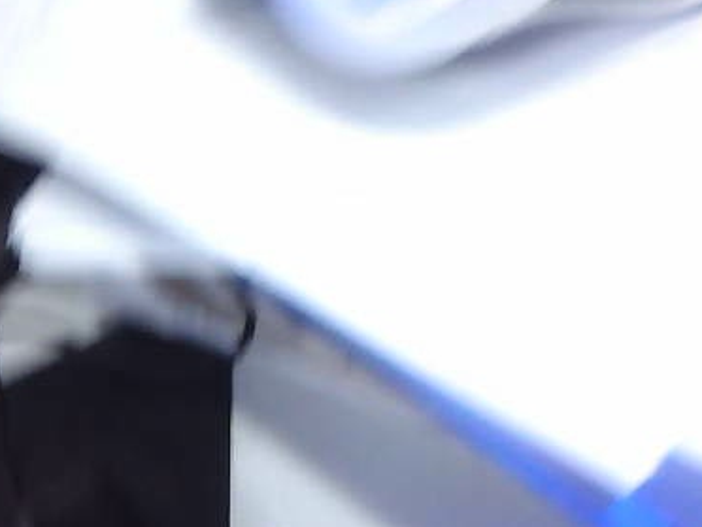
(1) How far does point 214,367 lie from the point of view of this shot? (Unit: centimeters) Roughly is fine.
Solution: 33
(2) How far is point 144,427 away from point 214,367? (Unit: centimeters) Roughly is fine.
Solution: 4
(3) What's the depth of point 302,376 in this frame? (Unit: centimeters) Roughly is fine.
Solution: 31
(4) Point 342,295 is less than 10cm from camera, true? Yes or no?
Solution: No.
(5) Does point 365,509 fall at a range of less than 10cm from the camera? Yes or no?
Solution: No.
